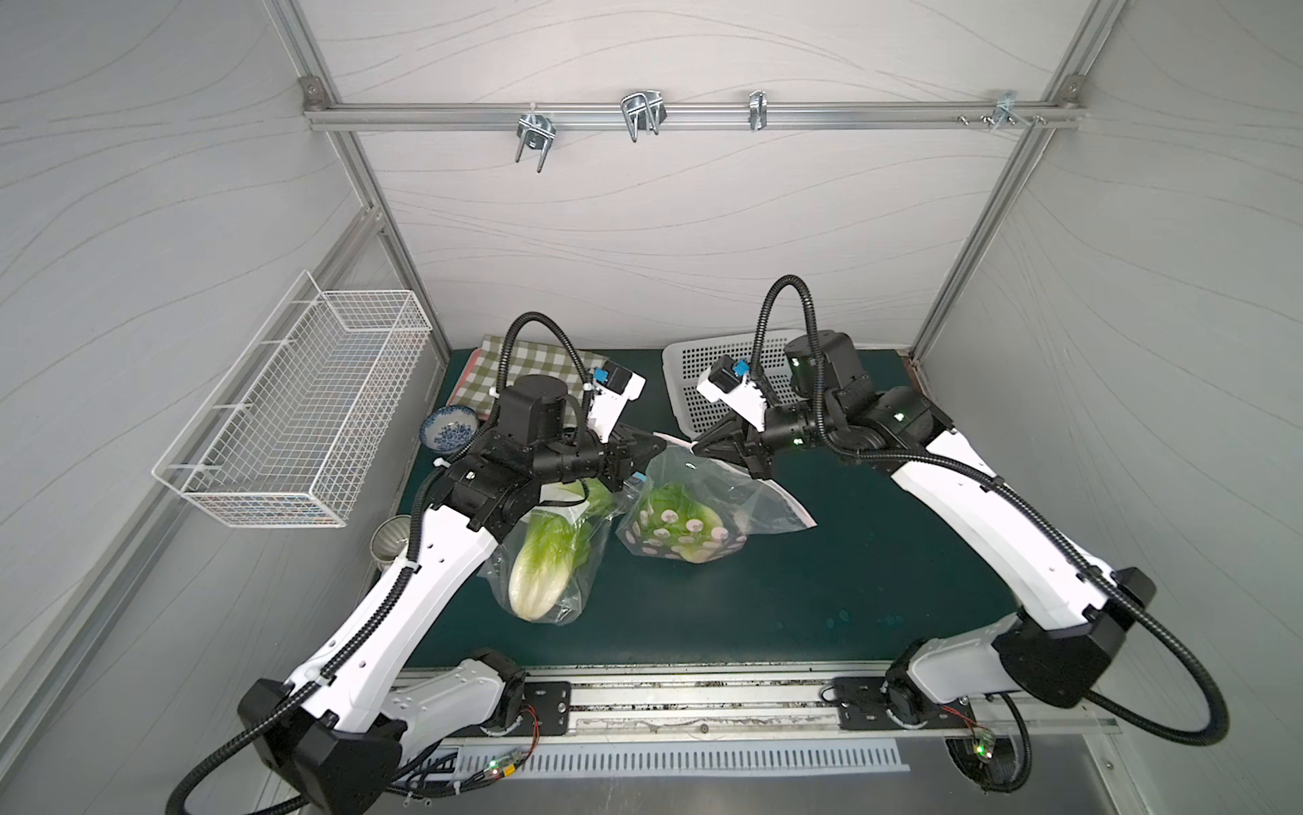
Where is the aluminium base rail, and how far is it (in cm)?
(644, 701), 76.4 cm
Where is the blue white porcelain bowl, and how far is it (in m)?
(451, 433), 1.067 m
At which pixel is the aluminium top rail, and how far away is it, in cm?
(674, 113), 79.3 cm
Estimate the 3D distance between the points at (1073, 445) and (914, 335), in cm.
49.5
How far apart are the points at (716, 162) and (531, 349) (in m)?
0.613
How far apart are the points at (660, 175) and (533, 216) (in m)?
0.266
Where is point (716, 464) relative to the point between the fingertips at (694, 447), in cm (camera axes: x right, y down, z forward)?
2.9, 2.3, -0.1
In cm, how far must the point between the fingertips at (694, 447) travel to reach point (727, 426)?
7.1
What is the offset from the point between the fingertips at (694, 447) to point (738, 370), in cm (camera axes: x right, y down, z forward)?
4.2, -9.5, -10.0
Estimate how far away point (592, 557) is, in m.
0.886
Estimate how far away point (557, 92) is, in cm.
79.8
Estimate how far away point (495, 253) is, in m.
1.044
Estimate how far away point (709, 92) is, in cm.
81.7
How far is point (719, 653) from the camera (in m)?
0.803
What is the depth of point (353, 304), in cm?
78.5
